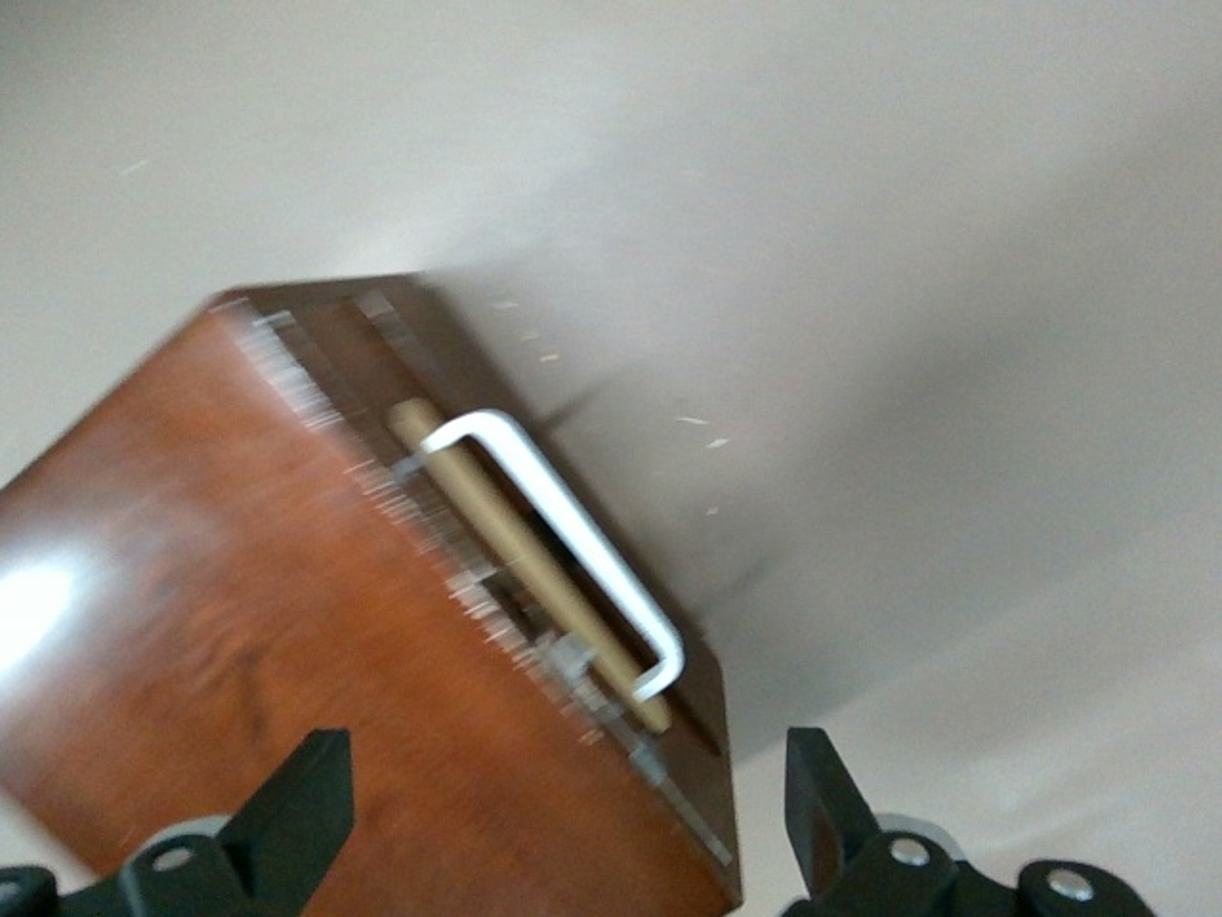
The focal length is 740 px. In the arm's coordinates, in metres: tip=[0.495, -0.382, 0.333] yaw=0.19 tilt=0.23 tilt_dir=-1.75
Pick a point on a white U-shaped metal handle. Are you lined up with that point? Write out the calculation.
White U-shaped metal handle: at (489, 428)
Spot straight below the gripper: (644, 406)
Error right in the picture ≈ -0.061 m
Error up in the picture ≈ 0.026 m (measured in the arm's xy plane; from this camera angle, the point appears below the landing spot)
Picture right, in the arm's axes = (cos(yaw), sin(yaw)) = (cos(0.19), sin(0.19)) = (0.982, 0.189)
Picture up, in the arm's axes = (-sin(yaw), cos(yaw)) = (-0.189, 0.982)
Move = error right × picture right + error up × picture up = -0.061 × (0.982, 0.189) + 0.026 × (-0.189, 0.982) = (-0.065, 0.014) m
New position = tip + move = (0.495, -0.382) + (-0.065, 0.014) = (0.430, -0.368) m
Length of the move = √((-0.065)² + 0.014²) = 0.066 m
Lined up (within 0.02 m)? 0.066 ≥ 0.02, so no
